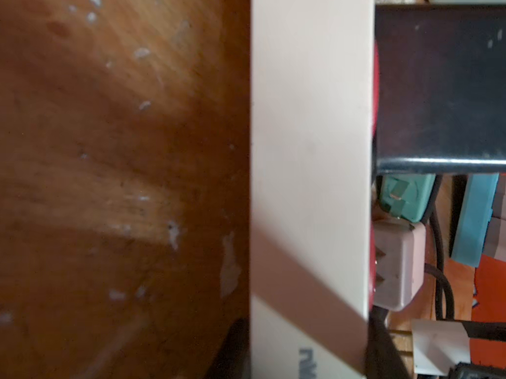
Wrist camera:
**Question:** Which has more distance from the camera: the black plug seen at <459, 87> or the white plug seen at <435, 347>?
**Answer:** The white plug is the more distant one.

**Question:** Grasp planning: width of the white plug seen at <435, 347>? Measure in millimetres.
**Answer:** Roughly 39 mm.

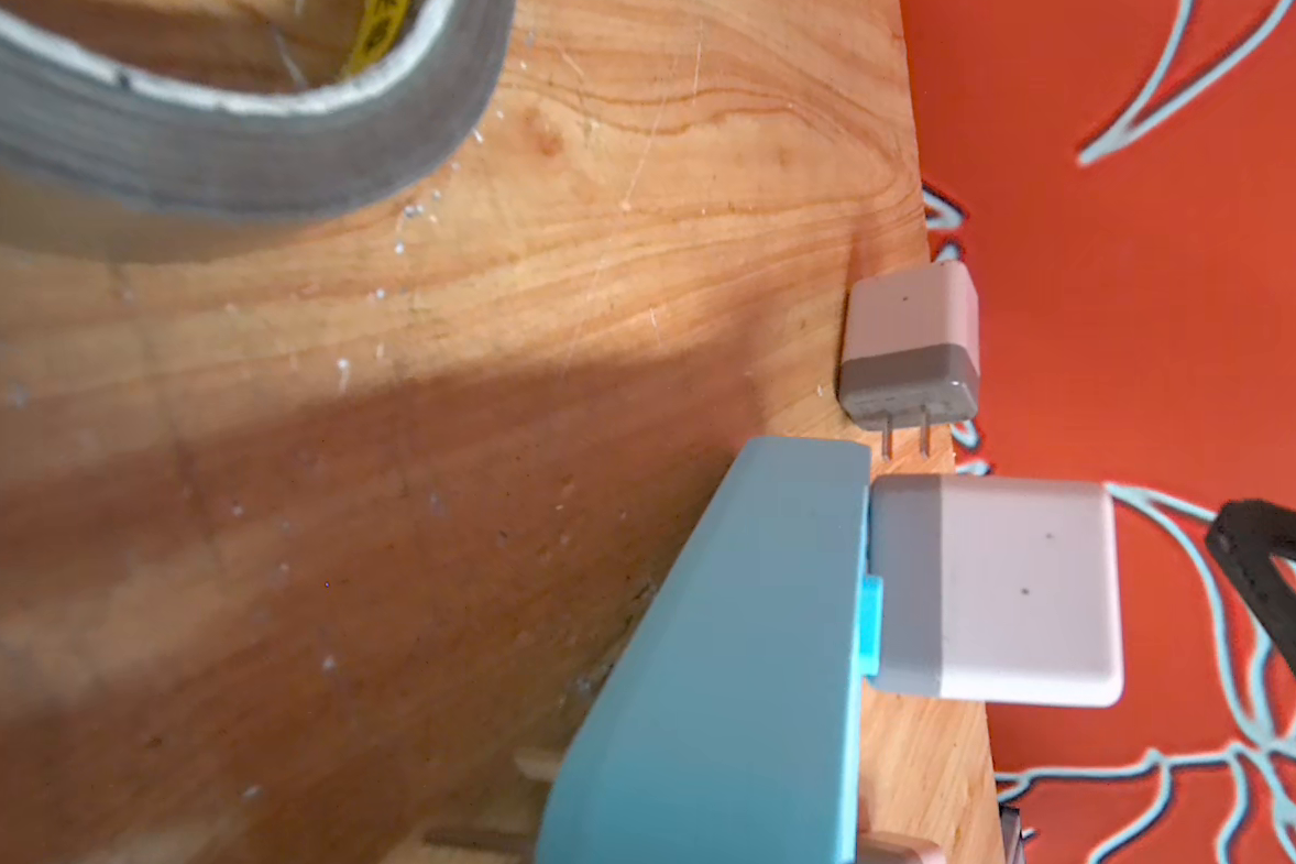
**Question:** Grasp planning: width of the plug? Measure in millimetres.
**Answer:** Roughly 52 mm.

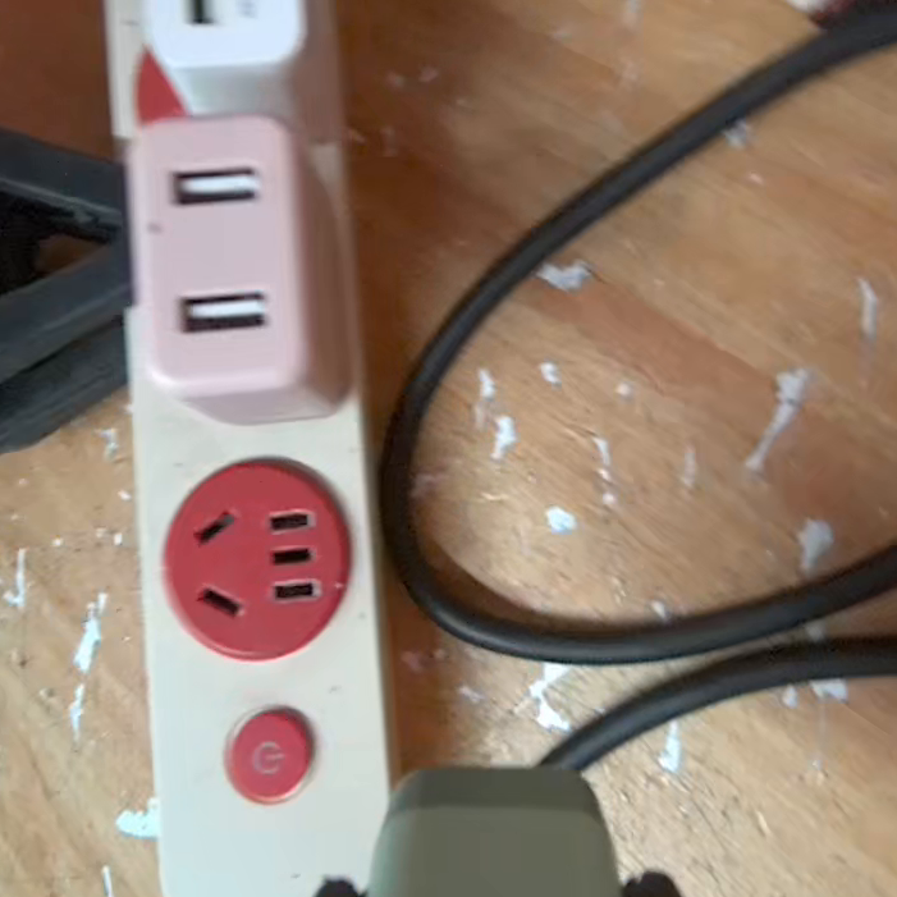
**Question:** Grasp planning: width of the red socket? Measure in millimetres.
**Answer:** Roughly 38 mm.

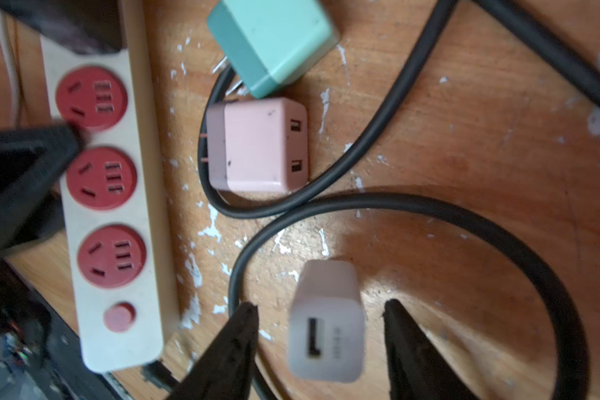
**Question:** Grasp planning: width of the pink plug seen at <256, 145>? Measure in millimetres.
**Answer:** Roughly 50 mm.

